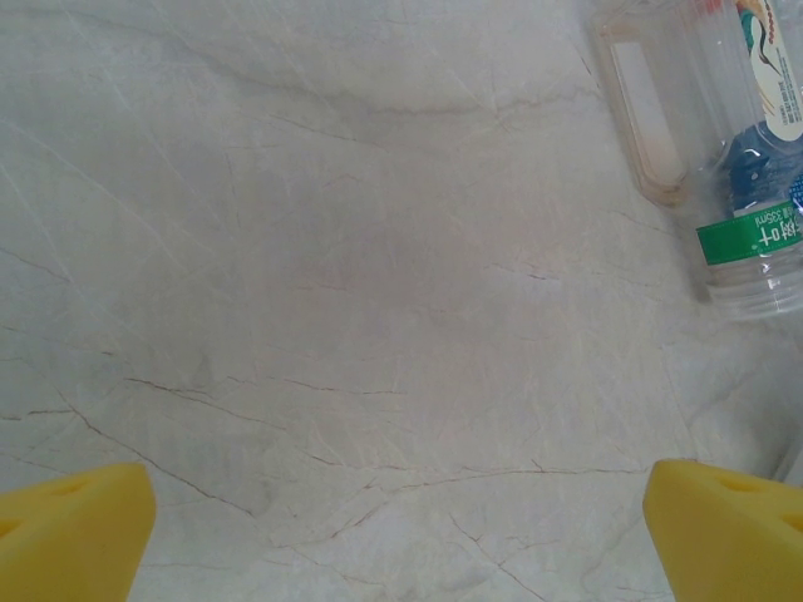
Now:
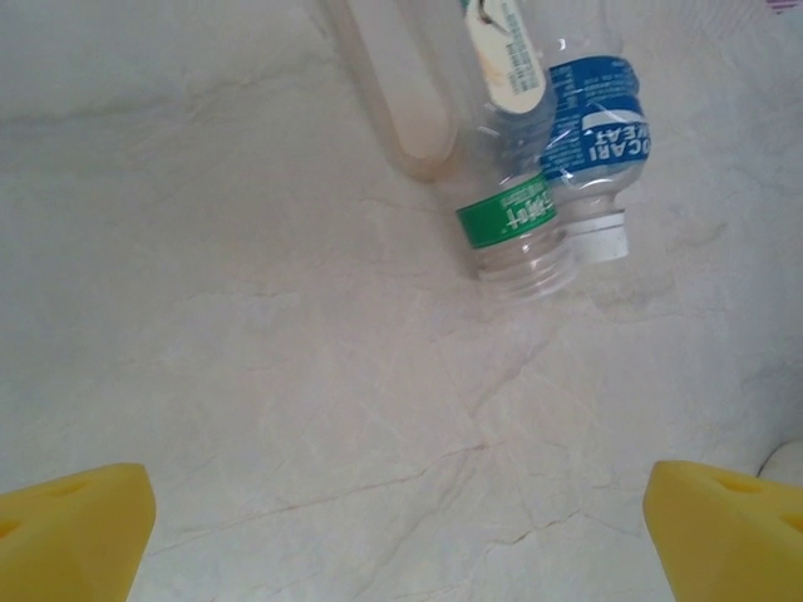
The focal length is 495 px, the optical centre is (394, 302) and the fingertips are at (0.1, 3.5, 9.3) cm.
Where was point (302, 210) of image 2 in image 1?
[567, 212]
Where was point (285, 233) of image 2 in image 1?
[554, 229]
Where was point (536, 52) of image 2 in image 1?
[798, 91]
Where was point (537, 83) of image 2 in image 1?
[800, 118]
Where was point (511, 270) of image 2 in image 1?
[746, 287]
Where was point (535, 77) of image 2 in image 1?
[799, 112]
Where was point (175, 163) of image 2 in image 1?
[483, 158]
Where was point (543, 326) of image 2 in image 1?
[751, 357]
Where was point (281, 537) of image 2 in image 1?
[533, 497]
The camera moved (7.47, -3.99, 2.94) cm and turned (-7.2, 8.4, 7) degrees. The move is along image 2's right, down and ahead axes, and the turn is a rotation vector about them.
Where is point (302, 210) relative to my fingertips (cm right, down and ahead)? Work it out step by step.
In image 1: (567, 212)
Lens distortion: small
Without the rotation = (567, 212) rotated by (7.2, -8.4, -7) degrees = (478, 134)
Parallax in x = 478 - 302 = 176 px
Pixels from centre = 478 - 394 = 84 px
Depth = (focal length * move right - pixels from centre * move ahead) / parallax = (495 * 7.47 - 84 * 2.94) / 176 = (3697.65 - 246.96) / 176 = 3450.69 / 176 = 19.6 cm
Right of the camera = (x - centre x) * depth / focal length = (302 - 394) * 19.6 / 495 = -3.6 cm
Down from the camera = (y - centre y) * depth / focal length = (210 - 302) * 19.6 / 495 = -3.6 cm
Offset = (right, down, depth) - fingertips = (-3.6, -3.6, 19.6) - (0.1, 3.5, 9.3) = (-3.7, -7.1, 10.3) cm
Between the fingers? no
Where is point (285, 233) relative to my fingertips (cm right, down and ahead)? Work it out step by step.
In image 1: (554, 229)
Lens distortion: small
Without the rotation = (554, 229) rotated by (7.2, -8.4, -7) degrees = (467, 153)
Parallax in x = 467 - 285 = 182 px
Pixels from centre = 467 - 394 = 73 px
Depth = (focal length * move right - pixels from centre * move ahead) / parallax = (495 * 7.47 - 73 * 2.94) / 182 = (3697.65 - 214.62) / 182 = 3483.03 / 182 = 19.1 cm
Right of the camera = (x - centre x) * depth / focal length = (285 - 394) * 19.1 / 495 = -4.2 cm
Down from the camera = (y - centre y) * depth / focal length = (233 - 302) * 19.1 / 495 = -2.7 cm
Offset = (right, down, depth) - fingertips = (-4.2, -2.7, 19.1) - (0.1, 3.5, 9.3) = (-4.3, -6.2, 9.8) cm
Between the fingers? no
